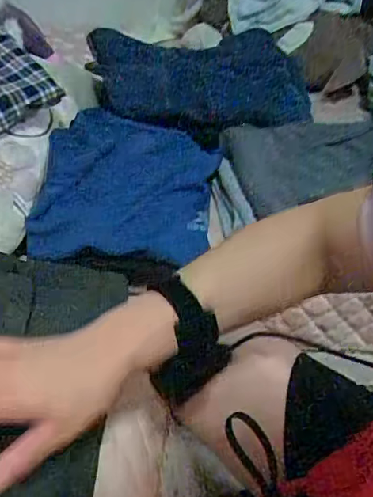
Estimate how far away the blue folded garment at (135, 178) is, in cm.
67.7
